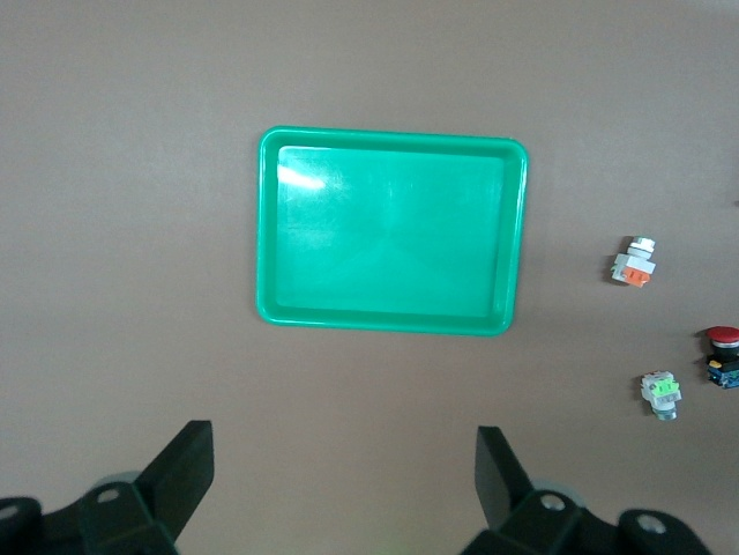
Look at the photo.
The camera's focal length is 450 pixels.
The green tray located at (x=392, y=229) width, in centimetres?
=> Roughly 34.0 cm
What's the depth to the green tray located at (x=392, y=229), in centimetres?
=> Roughly 59.4 cm
